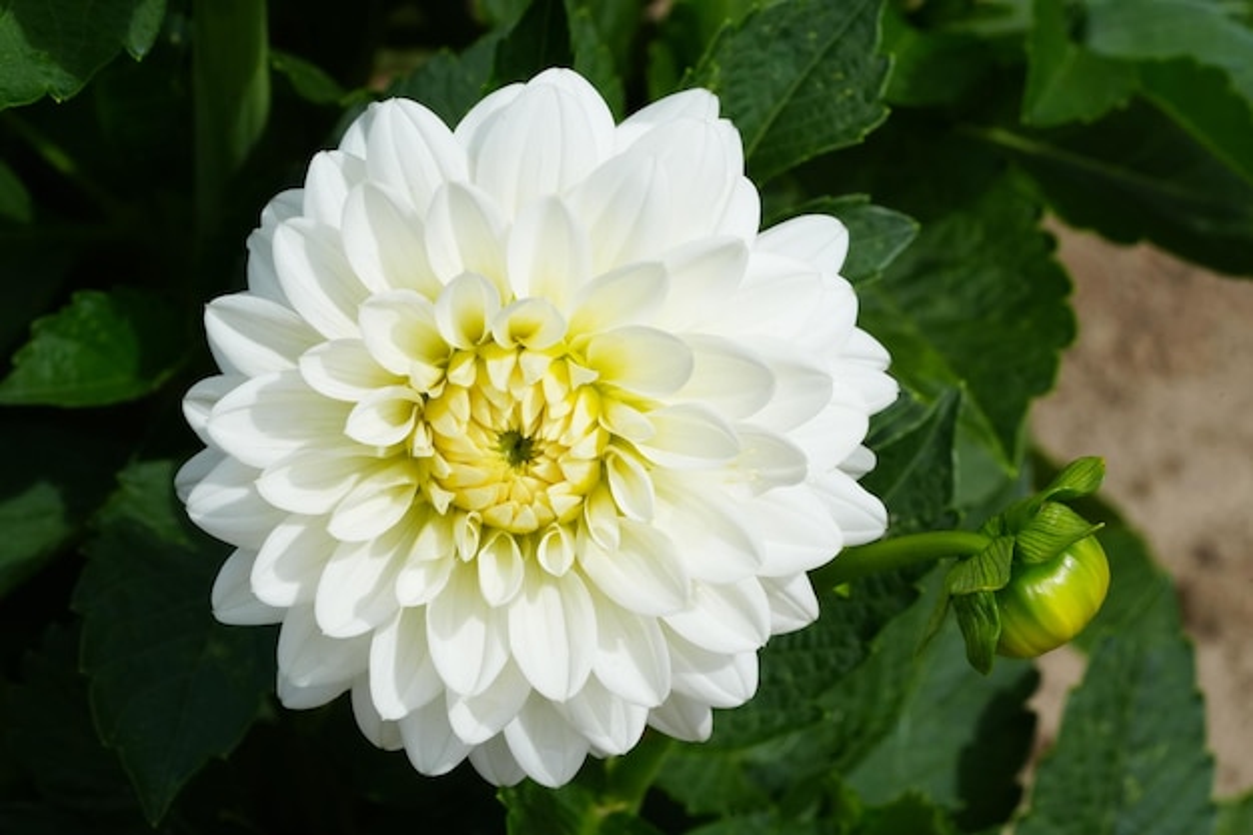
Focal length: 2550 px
Q1. need width of the flower center disc
A: 0.049 meters
B: 0.025 meters
A1. B

Q2. What's the grasp width for the flower stem located at (899, 555) in metres?
A2. 0.004 meters

Q3. How much is the width of the white dahlia flower?
A: 0.021 meters
B: 0.010 meters
C: 0.093 meters
D: 0.044 meters
A3. C

Q4. Let me check the distance from the small leaflet near bud located at (1051, 533) to the flower center disc located at (513, 437).
A: 0.049 meters
B: 0.110 meters
C: 0.074 meters
D: 0.033 meters
A4. C

Q5. How far away does the white dahlia flower sit from the point where this was shot?
A: 0.344 meters
B: 0.556 meters
C: 0.213 meters
A5. A

